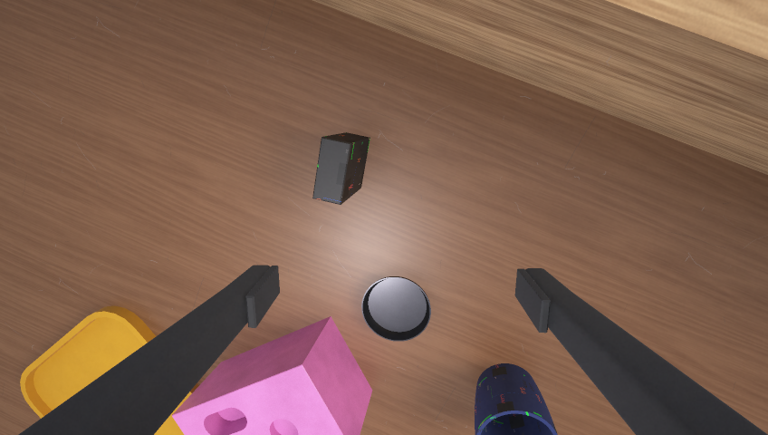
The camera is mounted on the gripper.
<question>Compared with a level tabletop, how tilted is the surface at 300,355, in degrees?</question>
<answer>90</answer>
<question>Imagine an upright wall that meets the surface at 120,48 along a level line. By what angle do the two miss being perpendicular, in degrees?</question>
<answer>0</answer>
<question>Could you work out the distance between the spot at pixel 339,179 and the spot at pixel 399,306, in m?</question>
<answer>0.146</answer>
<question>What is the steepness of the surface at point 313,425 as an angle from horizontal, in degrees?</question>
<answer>0</answer>
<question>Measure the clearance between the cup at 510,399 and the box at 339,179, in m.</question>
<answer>0.195</answer>
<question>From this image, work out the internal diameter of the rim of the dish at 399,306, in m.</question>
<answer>0.060</answer>
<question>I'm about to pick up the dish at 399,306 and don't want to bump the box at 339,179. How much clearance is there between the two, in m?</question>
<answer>0.080</answer>
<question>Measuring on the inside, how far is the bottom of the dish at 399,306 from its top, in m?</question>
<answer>0.009</answer>
